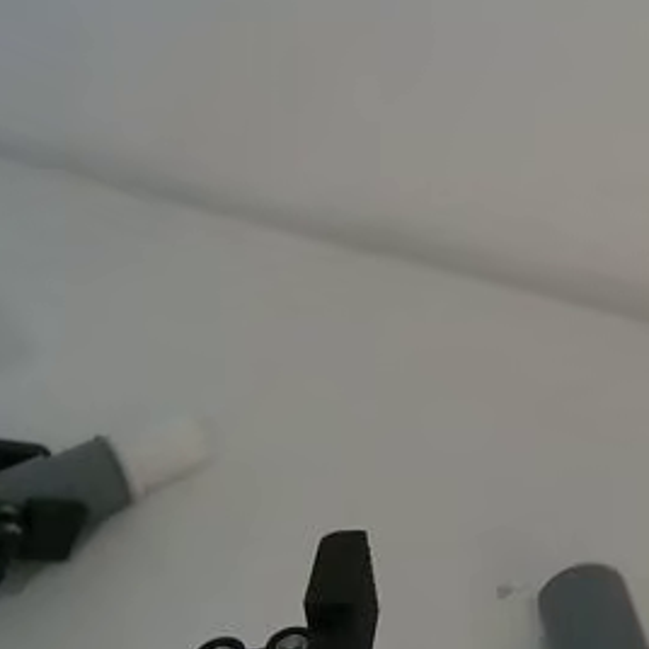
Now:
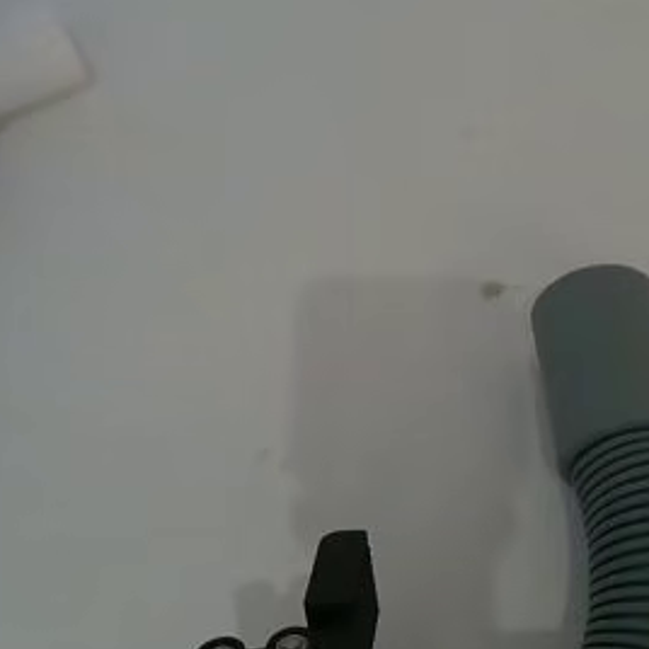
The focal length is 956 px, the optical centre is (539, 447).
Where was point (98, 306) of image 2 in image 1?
[221, 618]
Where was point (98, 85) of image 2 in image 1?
[215, 464]
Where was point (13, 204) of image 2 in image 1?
[157, 549]
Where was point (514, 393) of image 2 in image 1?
out of view
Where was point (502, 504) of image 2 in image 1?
out of view
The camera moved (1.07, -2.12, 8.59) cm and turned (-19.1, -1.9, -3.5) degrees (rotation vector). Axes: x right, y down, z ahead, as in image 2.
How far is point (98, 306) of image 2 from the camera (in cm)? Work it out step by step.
In image 1: (221, 618)
Lens distortion: small
Without the rotation = (221, 618) rotated by (19.1, 1.9, 3.5) degrees = (256, 278)
Disparity in x = 256 − 98 = 158 px
Pixels from centre = 256 − 539 = -283 px
Depth = (focal length × move right − pixels from centre × move ahead) / disparity = (956 × 1.07 − (-283) × 8.59) / 158 = (1022.92 − (-2430.97)) / 158 = 3453.89 / 158 = 21.9 cm
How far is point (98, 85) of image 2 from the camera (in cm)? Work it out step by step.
In image 1: (215, 464)
Lens distortion: small
Without the rotation = (215, 464) rotated by (19.1, 1.9, 3.5) degrees = (243, 116)
Disparity in x = 243 − 98 = 145 px
Pixels from centre = 243 − 539 = -296 px
Depth = (focal length × move right − pixels from centre × move ahead) / disparity = (956 × 1.07 − (-296) × 8.59) / 145 = (1022.92 − (-2542.64)) / 145 = 3565.56 / 145 = 24.6 cm
